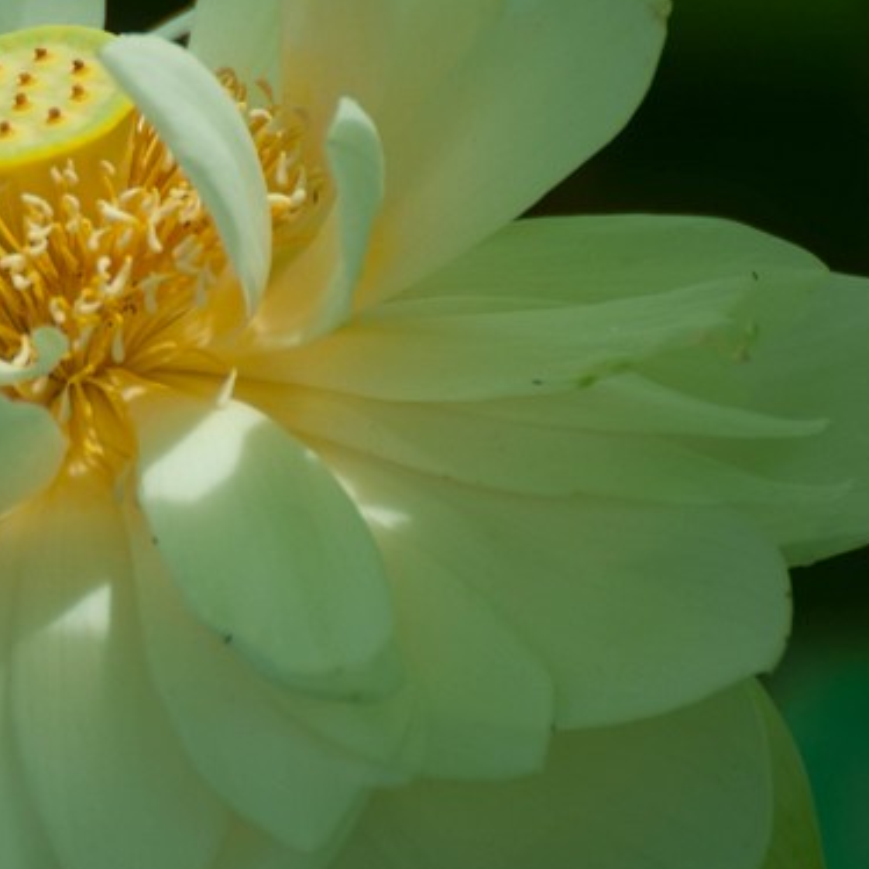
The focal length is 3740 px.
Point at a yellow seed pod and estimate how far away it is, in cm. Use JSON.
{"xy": [8, 110], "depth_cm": 42.4}
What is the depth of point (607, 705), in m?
0.364
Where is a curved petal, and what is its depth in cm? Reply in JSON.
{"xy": [556, 860], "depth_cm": 37.0}
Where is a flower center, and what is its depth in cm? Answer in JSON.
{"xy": [40, 228], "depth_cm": 42.9}
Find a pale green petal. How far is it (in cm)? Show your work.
Position in the image: (514, 347)
Endpoints: (249, 370), (744, 319)
Size in the image = √((744 - 249)² + (370 - 319)²) = 498 px
True size ≈ 5.1 cm
Depth = focal length · true size / size in the image = 3740 · 5.1 / 498 = 38.3 cm
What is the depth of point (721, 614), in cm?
36.4
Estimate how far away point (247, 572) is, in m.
0.362
